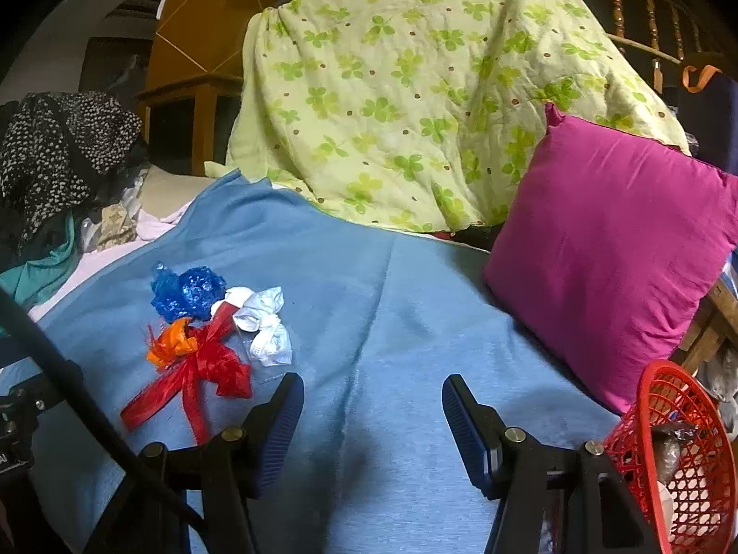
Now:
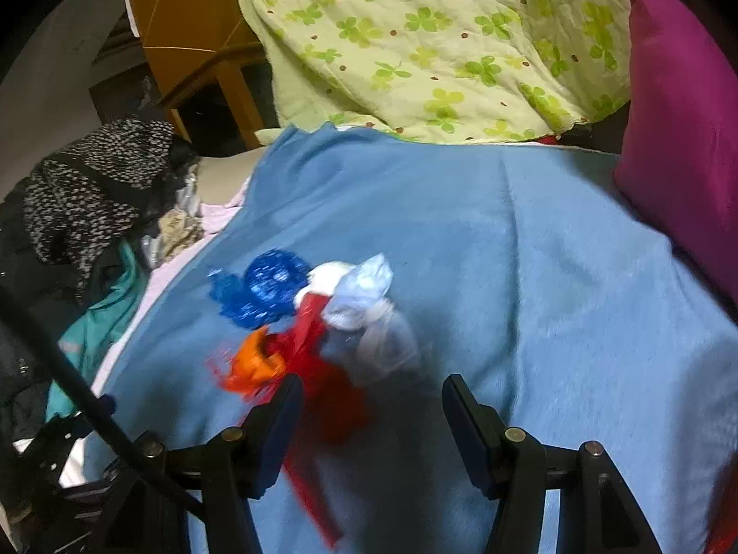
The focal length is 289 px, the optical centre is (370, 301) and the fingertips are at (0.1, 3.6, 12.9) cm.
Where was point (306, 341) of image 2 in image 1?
[216, 333]
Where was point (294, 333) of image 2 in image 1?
[208, 327]
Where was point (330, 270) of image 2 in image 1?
[241, 291]
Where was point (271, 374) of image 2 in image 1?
[188, 349]
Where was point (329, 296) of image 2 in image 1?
[239, 307]
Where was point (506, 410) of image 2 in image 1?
[344, 399]
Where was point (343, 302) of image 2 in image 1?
[248, 310]
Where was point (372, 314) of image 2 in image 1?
[266, 322]
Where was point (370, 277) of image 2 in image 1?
[270, 298]
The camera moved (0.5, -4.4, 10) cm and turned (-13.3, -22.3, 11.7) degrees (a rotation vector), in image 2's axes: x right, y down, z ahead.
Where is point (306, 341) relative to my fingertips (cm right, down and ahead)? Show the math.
In image 1: (216, 333)
Lens distortion: too large to triangulate
Depth by eye: about 20.6 cm
Right of the camera = (x - centre x) * depth / focal length = (306 - 370) * 20.6 / 289 = -4.6 cm
Down from the camera = (y - centre y) * depth / focal length = (341 - 301) * 20.6 / 289 = 2.9 cm
Offset = (right, down, depth) - fingertips = (-4.6, 2.9, 20.6) - (0.1, 3.6, 12.9) = (-4.7, -0.7, 7.7) cm
Is that point where the fingertips would close? no
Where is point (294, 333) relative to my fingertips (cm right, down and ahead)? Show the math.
In image 1: (208, 327)
Lens distortion: too large to triangulate
Depth by eye: about 21.8 cm
Right of the camera: about -5.9 cm
Down from the camera: about 2.5 cm
Offset = (right, down, depth) - fingertips = (-5.9, 2.5, 21.8) - (0.1, 3.6, 12.9) = (-6.0, -1.1, 8.9) cm
Is that point where the fingertips would close? no
